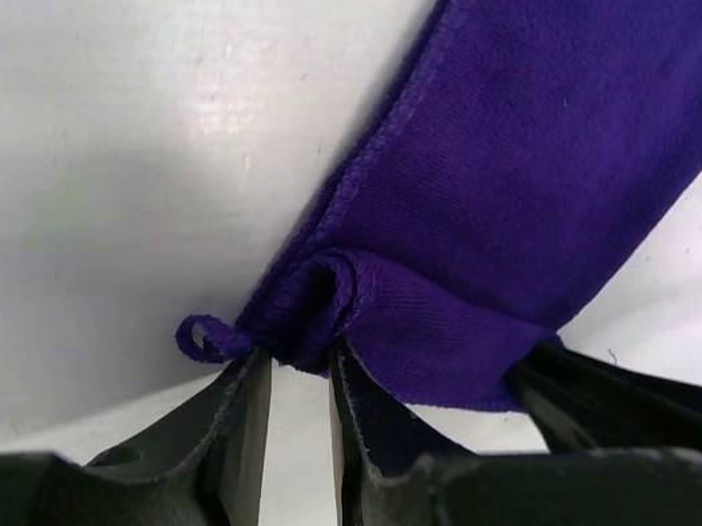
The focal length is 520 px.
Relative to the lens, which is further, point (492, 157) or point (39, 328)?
point (492, 157)

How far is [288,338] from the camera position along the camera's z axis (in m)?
0.147

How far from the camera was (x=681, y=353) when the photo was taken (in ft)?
1.120

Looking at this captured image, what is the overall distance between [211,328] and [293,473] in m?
0.087

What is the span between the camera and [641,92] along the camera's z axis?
0.575ft

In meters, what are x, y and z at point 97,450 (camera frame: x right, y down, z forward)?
(-0.070, 0.052, 0.140)

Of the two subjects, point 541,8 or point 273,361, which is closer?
point 541,8

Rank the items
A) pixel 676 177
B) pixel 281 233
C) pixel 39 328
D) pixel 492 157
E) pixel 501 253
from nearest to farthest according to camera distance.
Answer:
pixel 39 328 → pixel 281 233 → pixel 492 157 → pixel 501 253 → pixel 676 177

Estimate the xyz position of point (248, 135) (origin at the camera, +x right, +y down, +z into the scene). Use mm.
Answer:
(-23, -29, 115)

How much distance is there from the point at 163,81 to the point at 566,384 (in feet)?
0.579

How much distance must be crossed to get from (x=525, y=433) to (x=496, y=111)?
19.7cm

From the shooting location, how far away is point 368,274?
14.4 centimetres

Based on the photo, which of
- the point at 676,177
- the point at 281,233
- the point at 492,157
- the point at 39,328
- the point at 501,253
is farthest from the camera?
the point at 676,177

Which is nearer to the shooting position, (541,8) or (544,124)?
(541,8)

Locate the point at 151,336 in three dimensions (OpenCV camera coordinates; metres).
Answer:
(-0.051, 0.019, 0.130)

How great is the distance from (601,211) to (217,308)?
14.9 centimetres

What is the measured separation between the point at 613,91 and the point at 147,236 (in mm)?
149

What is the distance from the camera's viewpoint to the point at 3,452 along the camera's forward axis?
0.125m

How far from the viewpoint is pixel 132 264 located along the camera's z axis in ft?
0.384

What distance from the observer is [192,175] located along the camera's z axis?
11.3 cm

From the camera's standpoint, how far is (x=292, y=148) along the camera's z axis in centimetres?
12.3

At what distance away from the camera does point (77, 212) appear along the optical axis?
10.5 centimetres

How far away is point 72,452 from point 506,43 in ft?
0.520
